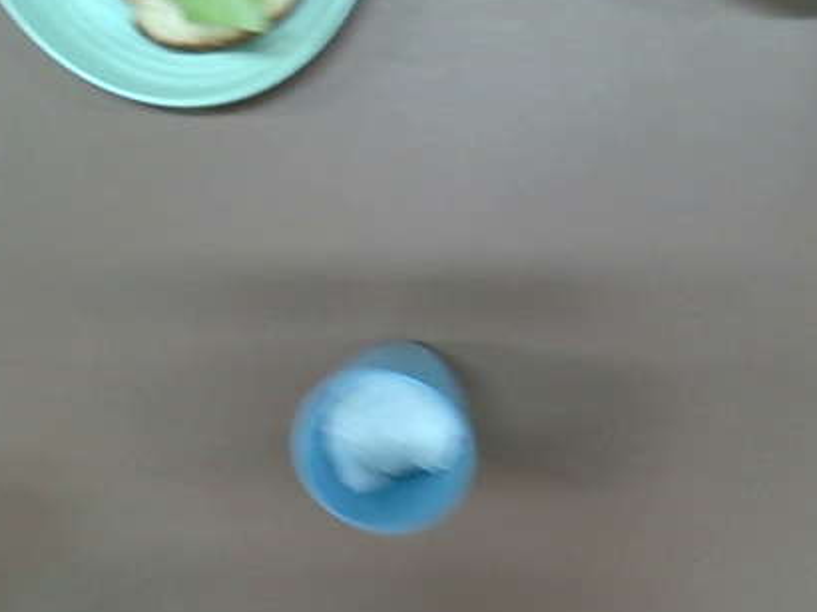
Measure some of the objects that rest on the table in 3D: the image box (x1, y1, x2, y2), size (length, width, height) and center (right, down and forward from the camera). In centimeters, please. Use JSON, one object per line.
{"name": "blue cup", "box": [291, 341, 478, 534], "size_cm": [8.5, 7.7, 9.4], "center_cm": [-0.8, 6.0, 39.8]}

